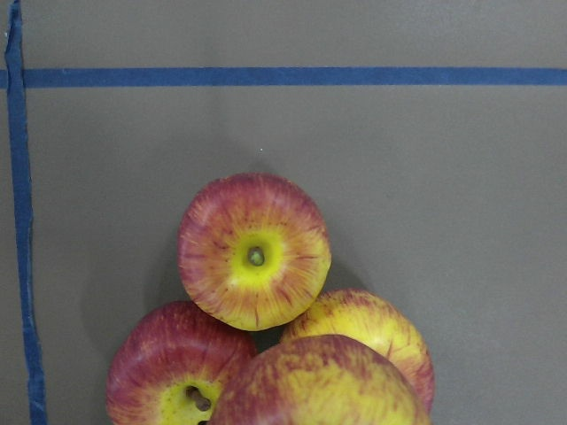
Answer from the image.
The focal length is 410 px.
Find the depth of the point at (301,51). 21.6 cm
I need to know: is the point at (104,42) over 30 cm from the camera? No
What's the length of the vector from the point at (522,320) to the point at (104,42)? 27.5 cm
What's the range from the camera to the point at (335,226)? 22.4 cm
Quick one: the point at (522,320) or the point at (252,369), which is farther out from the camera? The point at (522,320)
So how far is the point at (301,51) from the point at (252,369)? 16.0 cm
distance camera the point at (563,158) 22.6 cm
